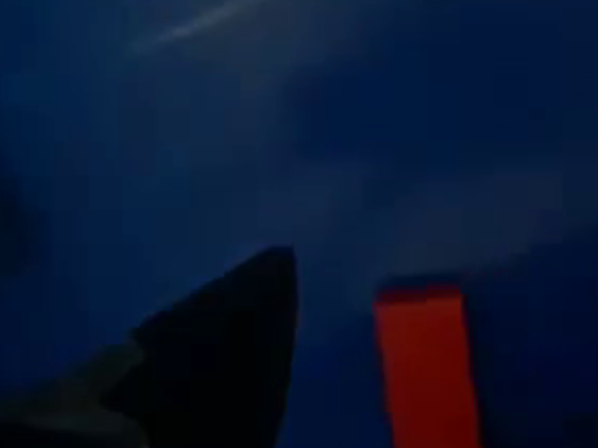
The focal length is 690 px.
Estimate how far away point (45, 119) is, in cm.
23.7
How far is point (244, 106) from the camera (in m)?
0.239
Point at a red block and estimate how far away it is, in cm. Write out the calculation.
Location: (419, 315)
Edge pixels: (385, 383), (470, 371)
Apparent span = √((470 − 385)² + (383 − 371)²) = 86 px
True span ≈ 3.0 cm
Distance from the camera = focal length × true span ÷ apparent span = 690 × 3.0 ÷ 86 = 24.1 cm
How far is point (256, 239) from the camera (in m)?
0.244
